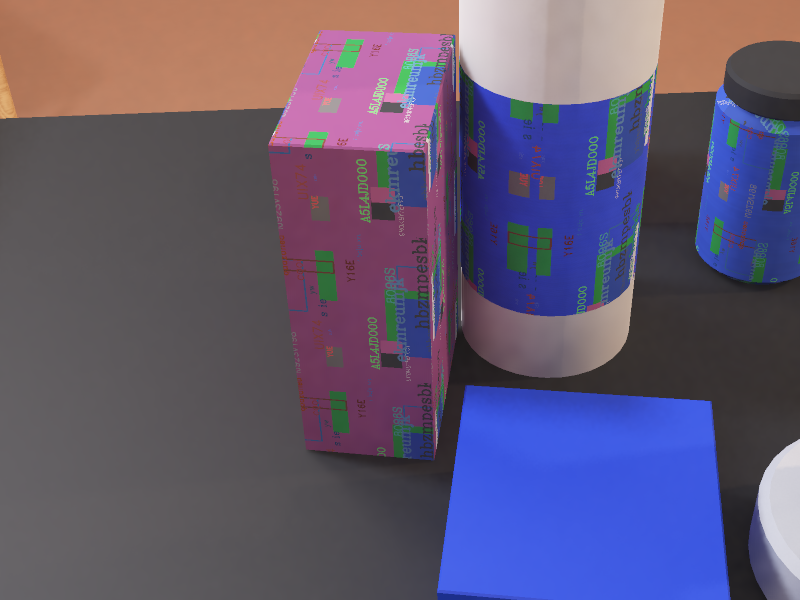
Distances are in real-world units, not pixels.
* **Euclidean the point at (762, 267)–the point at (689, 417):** 16.9 cm
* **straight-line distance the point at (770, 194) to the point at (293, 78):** 186.5 cm
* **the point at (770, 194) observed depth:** 60.2 cm
